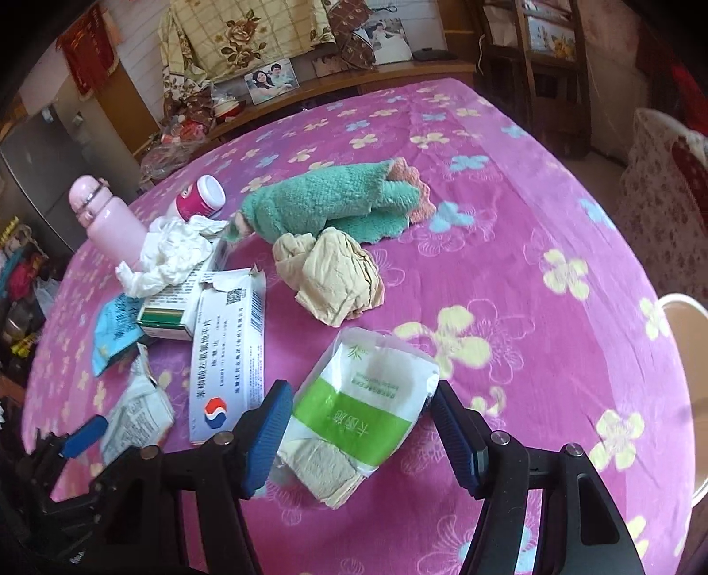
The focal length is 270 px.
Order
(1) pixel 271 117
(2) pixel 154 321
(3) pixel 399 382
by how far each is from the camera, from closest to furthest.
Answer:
(3) pixel 399 382
(2) pixel 154 321
(1) pixel 271 117

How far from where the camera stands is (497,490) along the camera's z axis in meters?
0.052

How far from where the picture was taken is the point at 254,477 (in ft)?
0.226

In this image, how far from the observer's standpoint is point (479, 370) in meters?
0.123

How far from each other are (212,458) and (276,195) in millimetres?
150

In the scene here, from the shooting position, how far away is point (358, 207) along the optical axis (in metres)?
0.157

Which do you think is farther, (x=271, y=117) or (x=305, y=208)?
(x=271, y=117)

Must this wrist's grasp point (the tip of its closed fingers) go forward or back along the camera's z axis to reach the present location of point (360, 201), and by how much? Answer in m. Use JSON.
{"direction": "forward", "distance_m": 0.024}

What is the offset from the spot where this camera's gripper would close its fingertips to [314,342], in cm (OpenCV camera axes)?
(-2.7, -1.9, 2.7)

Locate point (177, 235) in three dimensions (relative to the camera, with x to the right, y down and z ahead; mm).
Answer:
(-135, -57, 164)

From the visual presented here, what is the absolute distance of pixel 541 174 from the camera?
18.8cm

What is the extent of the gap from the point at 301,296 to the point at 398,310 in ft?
0.180

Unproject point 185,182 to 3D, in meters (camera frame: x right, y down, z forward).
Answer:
(-0.366, -0.274, 0.442)

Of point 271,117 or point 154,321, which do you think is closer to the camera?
point 154,321

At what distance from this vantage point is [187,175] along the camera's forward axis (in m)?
0.472

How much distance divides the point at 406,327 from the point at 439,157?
0.627 ft

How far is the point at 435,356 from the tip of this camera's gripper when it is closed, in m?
0.041

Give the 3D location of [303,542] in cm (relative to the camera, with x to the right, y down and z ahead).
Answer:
(-2.7, 11.4, 9.6)

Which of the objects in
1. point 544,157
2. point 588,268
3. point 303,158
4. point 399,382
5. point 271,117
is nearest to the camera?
point 399,382

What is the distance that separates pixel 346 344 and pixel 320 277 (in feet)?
0.113

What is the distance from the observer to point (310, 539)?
0.097 meters

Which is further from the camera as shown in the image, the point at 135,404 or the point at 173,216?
the point at 173,216

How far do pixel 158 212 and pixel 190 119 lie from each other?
1.054 meters

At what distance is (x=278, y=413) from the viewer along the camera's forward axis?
10.1 cm

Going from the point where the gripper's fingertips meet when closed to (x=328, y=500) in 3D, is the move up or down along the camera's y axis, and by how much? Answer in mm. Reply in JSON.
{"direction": "down", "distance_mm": 39}

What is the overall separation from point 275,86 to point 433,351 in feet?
4.873

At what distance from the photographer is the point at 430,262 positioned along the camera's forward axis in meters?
0.165
